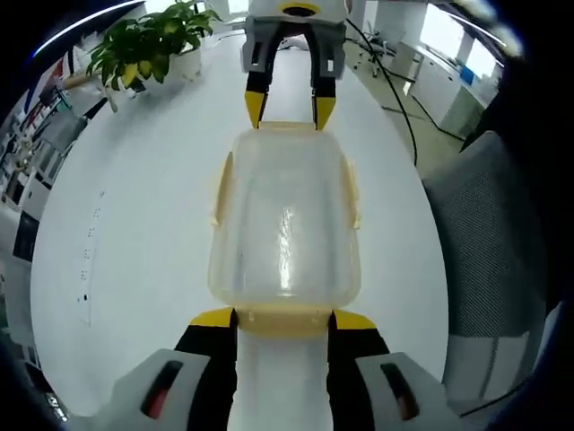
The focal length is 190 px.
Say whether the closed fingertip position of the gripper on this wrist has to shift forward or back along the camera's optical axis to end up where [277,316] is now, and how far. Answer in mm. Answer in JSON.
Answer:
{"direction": "back", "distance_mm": 19}

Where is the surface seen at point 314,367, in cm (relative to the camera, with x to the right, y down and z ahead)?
(3.3, 15.7, 16.0)

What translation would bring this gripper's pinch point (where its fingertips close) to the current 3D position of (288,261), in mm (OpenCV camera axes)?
(7, -15, 46)

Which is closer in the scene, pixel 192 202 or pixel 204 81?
pixel 192 202

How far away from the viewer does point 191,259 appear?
210 millimetres

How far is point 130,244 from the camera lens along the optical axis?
21.6 centimetres

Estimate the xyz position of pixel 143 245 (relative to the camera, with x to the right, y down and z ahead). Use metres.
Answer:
(-0.198, 0.032, 0.216)

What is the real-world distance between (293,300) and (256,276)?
0.040 metres

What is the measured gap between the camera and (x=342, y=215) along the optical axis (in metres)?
0.188

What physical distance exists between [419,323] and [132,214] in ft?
1.470

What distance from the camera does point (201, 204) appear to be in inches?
9.40

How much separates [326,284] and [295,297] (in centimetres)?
3.1

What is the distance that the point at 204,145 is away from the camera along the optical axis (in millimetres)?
284

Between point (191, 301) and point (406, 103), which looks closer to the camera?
point (191, 301)

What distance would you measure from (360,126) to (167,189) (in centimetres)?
35.2

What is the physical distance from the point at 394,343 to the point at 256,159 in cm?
27.6

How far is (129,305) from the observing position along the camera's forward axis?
0.593 feet

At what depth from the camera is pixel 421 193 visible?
0.247 metres

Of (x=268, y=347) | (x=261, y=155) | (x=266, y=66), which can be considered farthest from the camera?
(x=261, y=155)

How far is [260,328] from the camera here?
10.8 cm

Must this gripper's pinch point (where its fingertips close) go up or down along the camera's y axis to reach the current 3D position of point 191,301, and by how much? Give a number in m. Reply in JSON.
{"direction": "down", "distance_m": 0.041}

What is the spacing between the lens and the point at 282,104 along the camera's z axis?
327 millimetres

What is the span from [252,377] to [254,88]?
0.993 ft

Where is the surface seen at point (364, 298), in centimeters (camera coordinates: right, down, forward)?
(9.2, 8.6, 19.1)

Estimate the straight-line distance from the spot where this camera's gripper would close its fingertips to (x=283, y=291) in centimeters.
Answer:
3.6

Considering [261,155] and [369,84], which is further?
[369,84]

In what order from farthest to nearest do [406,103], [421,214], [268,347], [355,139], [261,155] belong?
[406,103]
[355,139]
[421,214]
[261,155]
[268,347]
